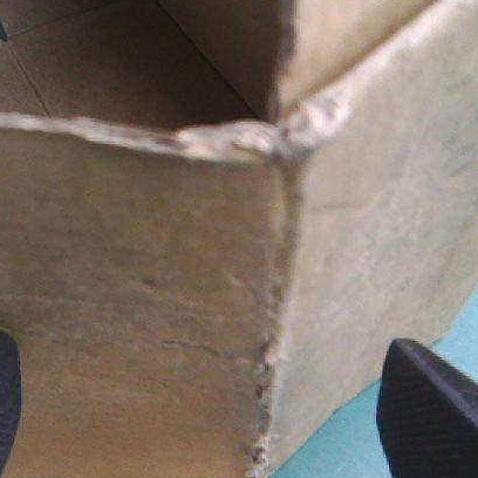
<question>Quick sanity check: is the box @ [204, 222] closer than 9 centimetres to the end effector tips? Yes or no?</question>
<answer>Yes</answer>
